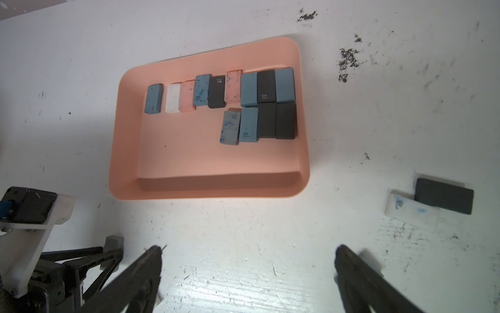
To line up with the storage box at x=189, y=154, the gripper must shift left.
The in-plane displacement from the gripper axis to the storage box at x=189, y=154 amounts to 92 mm left and 31 mm down.
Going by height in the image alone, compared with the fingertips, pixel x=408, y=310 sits lower.
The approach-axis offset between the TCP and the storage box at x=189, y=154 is 177 mm.
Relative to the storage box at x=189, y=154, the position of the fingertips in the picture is lower.
